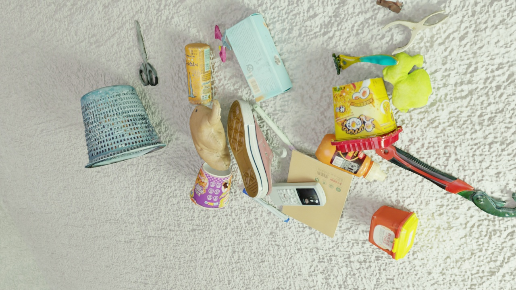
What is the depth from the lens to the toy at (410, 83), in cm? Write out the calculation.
Edge pixels: (399, 52), (419, 107)
Actual span across the view ≈ 10.4 cm
Span in pixels = √((419 − 399)² + (107 − 52)²) = 59 px
Focal length ≈ 370 px
Distance from the camera = focal length × actual span / span in pixels = 370 × 10.4 / 59 = 65.2 cm
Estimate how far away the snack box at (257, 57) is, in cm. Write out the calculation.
Edge pixels: (239, 21), (275, 95)
Actual span across the view ≈ 17.8 cm
Span in pixels = √((275 − 239)² + (95 − 21)²) = 82 px
Distance from the camera = focal length × actual span / span in pixels = 370 × 17.8 / 82 = 80.3 cm
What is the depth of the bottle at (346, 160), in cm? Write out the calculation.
Edge pixels: (320, 142), (383, 180)
Actual span across the view ≈ 15.3 cm
Span in pixels = √((383 − 320)² + (180 − 142)²) = 74 px
Distance from the camera = focal length × actual span / span in pixels = 370 × 15.3 / 74 = 76.5 cm
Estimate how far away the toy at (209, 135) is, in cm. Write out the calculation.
Edge pixels: (203, 104), (216, 169)
Actual span across the view ≈ 15.9 cm
Span in pixels = √((216 − 203)² + (169 − 104)²) = 66 px
Distance from the camera = focal length × actual span / span in pixels = 370 × 15.9 / 66 = 89.1 cm
